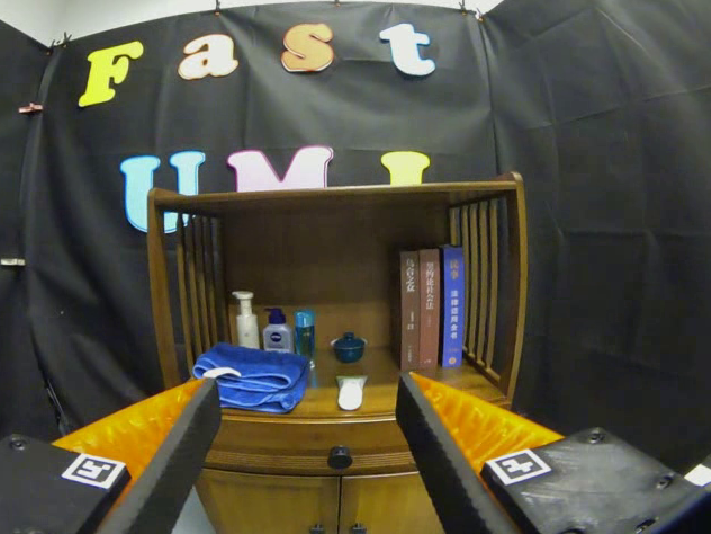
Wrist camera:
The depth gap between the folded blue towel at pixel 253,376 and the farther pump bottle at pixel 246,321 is 168 mm.
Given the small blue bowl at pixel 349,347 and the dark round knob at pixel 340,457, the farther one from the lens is the small blue bowl.
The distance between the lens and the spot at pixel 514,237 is 519 mm.
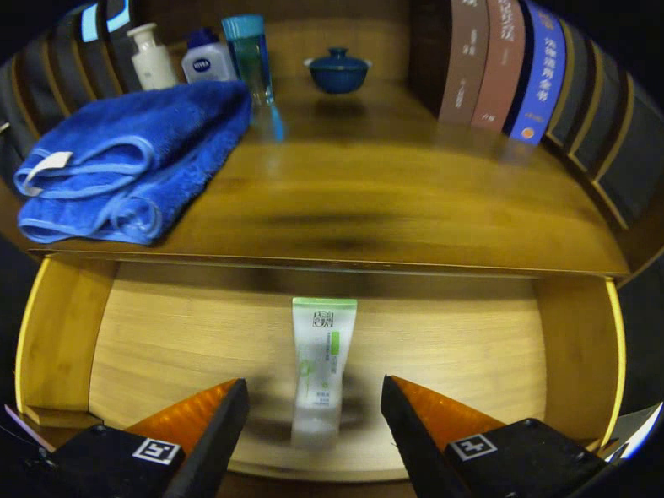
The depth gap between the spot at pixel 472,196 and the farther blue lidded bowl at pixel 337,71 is 68 mm.
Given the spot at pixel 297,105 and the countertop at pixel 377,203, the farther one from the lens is the spot at pixel 297,105.
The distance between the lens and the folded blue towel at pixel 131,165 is 121 mm.
